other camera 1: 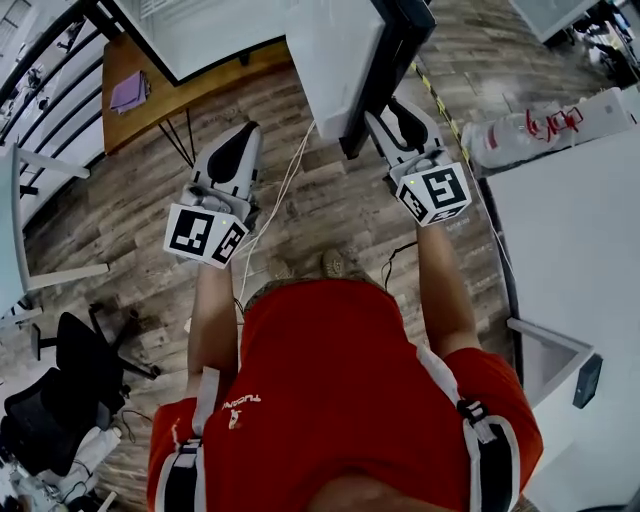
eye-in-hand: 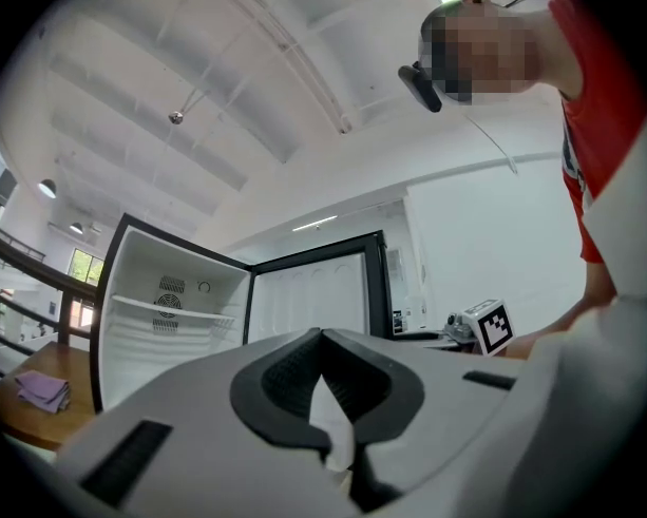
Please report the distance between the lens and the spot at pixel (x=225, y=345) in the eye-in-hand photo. 0.49 m.
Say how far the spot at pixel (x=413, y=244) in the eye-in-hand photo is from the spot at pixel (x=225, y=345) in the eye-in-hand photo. 3.17 m.
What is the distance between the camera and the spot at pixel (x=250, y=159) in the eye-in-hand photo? 2.68 m.
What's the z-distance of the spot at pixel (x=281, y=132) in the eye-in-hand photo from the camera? 2.16 m.
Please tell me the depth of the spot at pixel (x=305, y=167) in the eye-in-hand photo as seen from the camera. 2.18 m.
